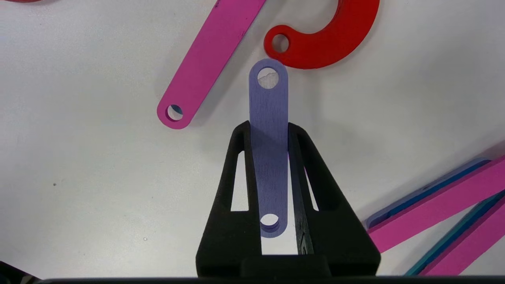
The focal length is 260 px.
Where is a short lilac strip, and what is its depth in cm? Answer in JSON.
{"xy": [268, 103], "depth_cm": 11.6}
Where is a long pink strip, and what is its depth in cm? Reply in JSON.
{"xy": [208, 58], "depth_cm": 13.2}
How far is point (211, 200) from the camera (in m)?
0.173
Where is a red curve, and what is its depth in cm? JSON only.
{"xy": [328, 39], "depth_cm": 13.3}
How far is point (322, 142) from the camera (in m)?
0.160
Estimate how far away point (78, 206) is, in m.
0.173
